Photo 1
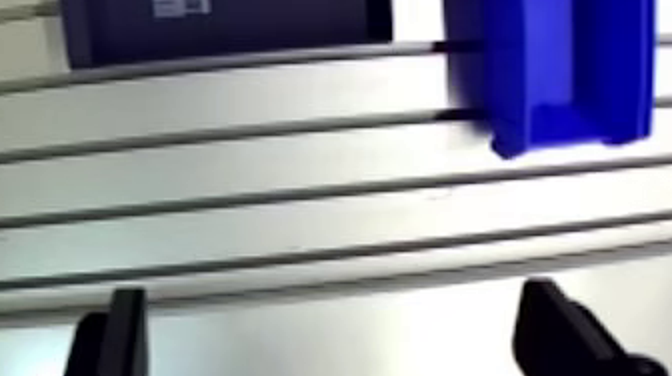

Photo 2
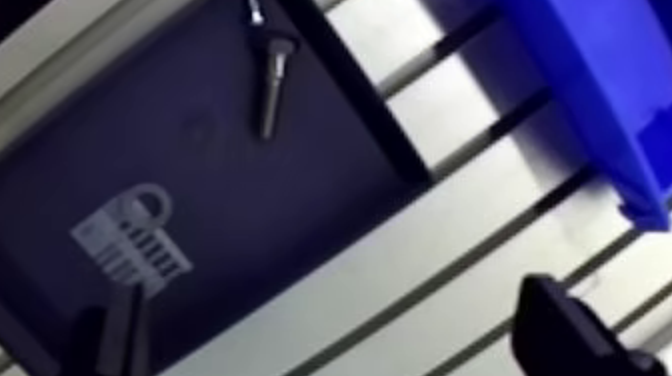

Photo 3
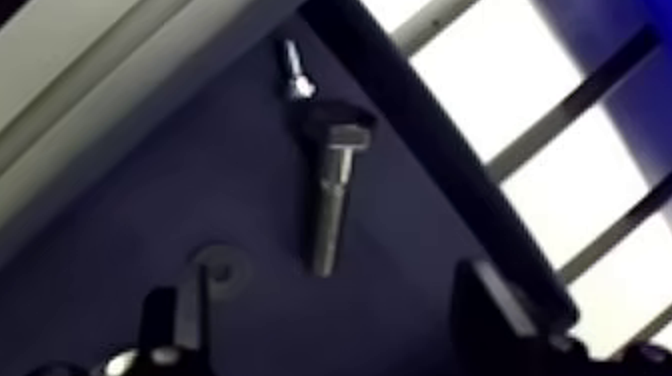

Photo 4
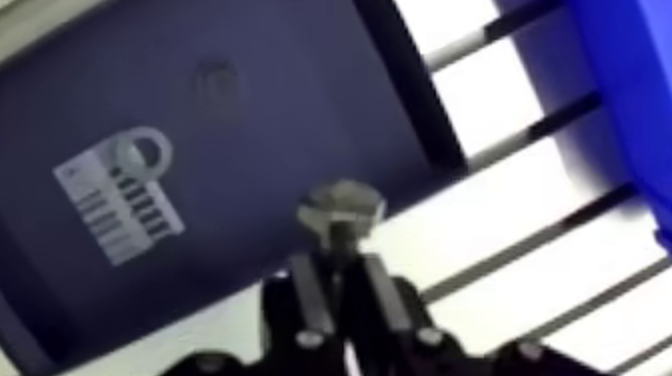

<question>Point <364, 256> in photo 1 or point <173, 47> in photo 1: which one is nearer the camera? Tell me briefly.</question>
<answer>Point <173, 47> in photo 1, by the look of it.</answer>
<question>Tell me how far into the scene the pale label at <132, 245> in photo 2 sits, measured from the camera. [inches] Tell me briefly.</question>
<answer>The pale label at <132, 245> in photo 2 sits about 13.8 in away.</answer>
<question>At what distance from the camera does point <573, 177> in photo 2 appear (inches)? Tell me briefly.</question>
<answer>Somewhere near 15.6 in.</answer>
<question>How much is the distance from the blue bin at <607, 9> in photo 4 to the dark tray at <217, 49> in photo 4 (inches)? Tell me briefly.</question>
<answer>About 6.0 in, straight-line.</answer>
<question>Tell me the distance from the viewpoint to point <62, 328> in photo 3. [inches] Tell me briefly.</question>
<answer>8.2 in from the camera.</answer>
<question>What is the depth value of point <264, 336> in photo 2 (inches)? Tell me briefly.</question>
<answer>Looks like 15.2 in.</answer>
